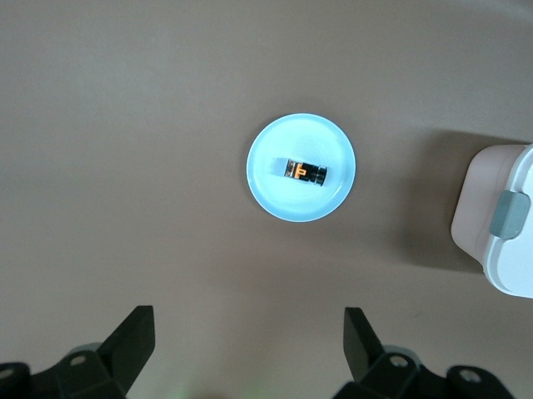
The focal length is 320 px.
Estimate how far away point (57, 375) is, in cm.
9.8
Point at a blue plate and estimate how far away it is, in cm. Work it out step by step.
Pixel: (306, 137)
Edge pixels: (246, 167), (355, 167)
Apparent span = 355 - 246 = 109 px
Real span ≈ 18.6 cm
Depth = focal length · real span / apparent span = 320 · 18.6 / 109 = 54.6 cm
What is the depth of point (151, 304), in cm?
61.9
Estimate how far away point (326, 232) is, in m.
0.598
